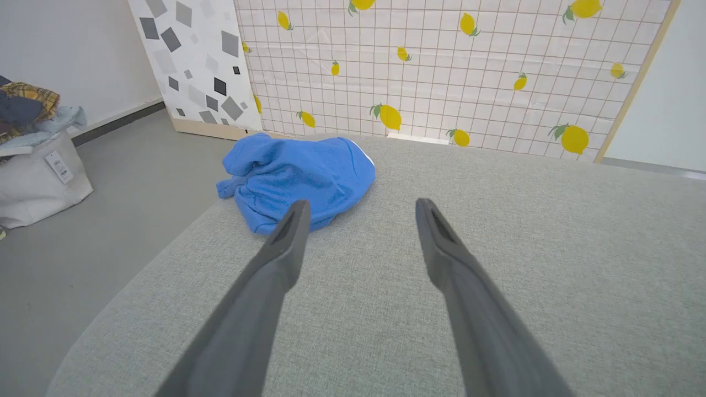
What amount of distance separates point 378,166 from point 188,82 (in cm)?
118.8

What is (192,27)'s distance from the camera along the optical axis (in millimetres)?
1030

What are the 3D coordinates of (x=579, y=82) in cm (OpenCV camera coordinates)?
(65.1, -30.0, 74.5)

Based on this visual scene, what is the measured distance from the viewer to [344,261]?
26.8 centimetres

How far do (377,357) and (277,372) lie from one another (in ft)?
0.246

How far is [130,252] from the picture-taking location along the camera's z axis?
799 mm

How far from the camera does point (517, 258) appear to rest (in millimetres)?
257

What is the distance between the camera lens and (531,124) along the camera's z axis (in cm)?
85.0

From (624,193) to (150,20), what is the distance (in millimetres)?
1544

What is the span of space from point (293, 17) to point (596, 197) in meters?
0.959

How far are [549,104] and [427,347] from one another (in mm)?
891

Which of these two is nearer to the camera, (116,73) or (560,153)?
(560,153)

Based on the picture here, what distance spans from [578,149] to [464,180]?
0.747 metres

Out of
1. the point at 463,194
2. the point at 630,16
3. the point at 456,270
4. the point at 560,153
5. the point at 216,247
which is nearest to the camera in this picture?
the point at 456,270

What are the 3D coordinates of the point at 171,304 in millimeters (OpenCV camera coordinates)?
(-170, 109, 250)

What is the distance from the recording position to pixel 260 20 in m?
0.939

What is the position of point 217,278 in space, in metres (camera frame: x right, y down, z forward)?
(-0.134, 0.090, 0.267)

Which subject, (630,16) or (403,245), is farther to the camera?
(630,16)

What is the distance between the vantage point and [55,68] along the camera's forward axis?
1.185 metres

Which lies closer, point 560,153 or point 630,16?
point 630,16

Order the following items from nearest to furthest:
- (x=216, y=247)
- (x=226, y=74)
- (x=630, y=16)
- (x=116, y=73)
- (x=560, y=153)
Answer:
1. (x=216, y=247)
2. (x=630, y=16)
3. (x=560, y=153)
4. (x=226, y=74)
5. (x=116, y=73)

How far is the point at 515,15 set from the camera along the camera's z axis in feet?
2.343

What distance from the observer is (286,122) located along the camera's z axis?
116.0cm
